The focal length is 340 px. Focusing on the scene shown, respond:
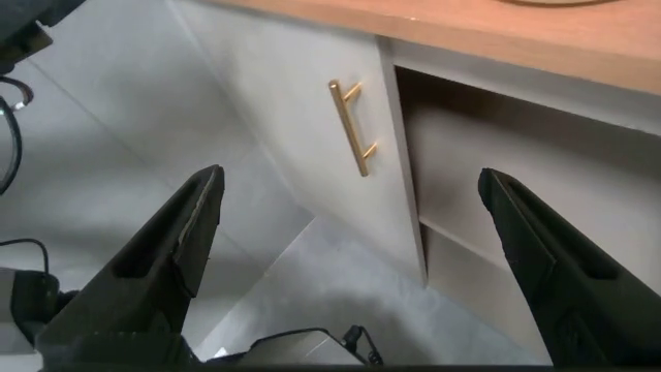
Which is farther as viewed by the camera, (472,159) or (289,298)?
(289,298)

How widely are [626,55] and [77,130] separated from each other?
0.660 metres

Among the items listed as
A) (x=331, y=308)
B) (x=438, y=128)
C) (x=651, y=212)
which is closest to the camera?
(x=651, y=212)

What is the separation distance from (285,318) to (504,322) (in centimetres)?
57.2

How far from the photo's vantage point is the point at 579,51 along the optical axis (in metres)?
0.180

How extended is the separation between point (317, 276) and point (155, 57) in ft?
2.343

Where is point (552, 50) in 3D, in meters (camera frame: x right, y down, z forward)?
(0.125, -0.076, 0.188)

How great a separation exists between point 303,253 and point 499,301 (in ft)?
1.892

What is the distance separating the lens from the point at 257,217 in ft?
2.899

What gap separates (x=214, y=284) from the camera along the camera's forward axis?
89.1 centimetres

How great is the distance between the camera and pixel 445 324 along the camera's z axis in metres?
0.830

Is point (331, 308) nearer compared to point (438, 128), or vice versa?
point (438, 128)

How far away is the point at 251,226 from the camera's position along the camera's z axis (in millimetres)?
884

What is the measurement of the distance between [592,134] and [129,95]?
30.68 inches

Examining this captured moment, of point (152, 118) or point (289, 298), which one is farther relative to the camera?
point (289, 298)

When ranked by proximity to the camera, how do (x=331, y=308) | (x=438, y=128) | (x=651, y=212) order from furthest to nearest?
1. (x=331, y=308)
2. (x=438, y=128)
3. (x=651, y=212)

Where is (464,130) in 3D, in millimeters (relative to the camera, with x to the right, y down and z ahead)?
(252, -102, 630)

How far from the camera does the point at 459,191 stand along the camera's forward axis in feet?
1.884

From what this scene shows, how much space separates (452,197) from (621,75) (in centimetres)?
41.2

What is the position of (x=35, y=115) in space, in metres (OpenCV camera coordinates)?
(-0.431, -0.103, 0.491)

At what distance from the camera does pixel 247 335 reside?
3.220ft

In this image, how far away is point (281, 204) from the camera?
92.3 cm

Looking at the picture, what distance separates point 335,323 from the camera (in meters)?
0.919
